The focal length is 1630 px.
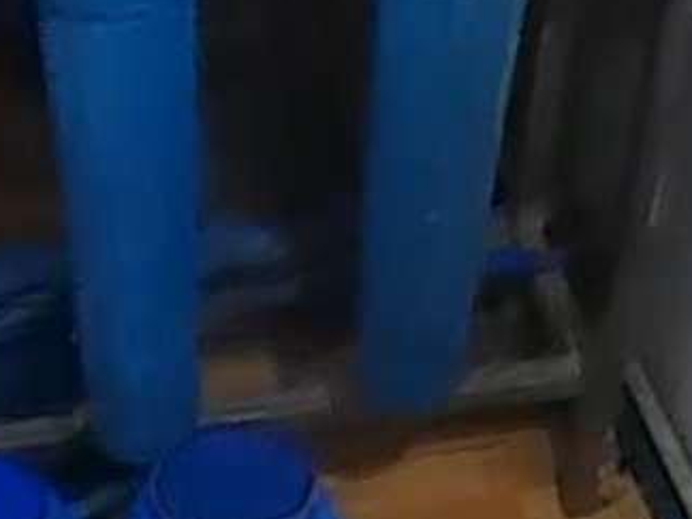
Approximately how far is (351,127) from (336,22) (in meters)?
0.156

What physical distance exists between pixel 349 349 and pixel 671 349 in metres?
0.344

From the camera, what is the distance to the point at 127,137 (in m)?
1.427

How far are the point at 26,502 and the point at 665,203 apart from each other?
63.1cm

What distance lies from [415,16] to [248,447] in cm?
34.2

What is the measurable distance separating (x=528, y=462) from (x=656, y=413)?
0.149 metres

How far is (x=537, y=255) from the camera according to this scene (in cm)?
168.4

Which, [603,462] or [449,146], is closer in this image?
[449,146]

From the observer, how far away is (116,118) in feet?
4.522

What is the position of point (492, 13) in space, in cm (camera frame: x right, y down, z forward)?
(10.5, -17.6, 116.6)

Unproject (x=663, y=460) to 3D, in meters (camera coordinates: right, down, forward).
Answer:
(0.308, 0.195, 1.615)

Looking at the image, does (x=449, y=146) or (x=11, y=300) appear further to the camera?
(x=11, y=300)

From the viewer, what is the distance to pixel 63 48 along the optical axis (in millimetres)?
1227

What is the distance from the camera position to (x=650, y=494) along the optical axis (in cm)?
163.7

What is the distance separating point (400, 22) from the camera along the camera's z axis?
122.8 cm

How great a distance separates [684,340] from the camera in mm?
1536

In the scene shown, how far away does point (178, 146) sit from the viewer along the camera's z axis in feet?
4.811

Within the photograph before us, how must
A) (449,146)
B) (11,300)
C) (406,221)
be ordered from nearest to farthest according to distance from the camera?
1. (449,146)
2. (406,221)
3. (11,300)

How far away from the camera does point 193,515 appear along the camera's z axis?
1169 mm

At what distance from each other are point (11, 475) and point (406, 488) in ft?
1.970

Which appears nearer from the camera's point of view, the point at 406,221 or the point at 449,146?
the point at 449,146

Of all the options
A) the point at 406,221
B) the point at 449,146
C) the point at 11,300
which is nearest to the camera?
the point at 449,146

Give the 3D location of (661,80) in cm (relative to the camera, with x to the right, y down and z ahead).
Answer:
(26.2, -15.0, 137.0)
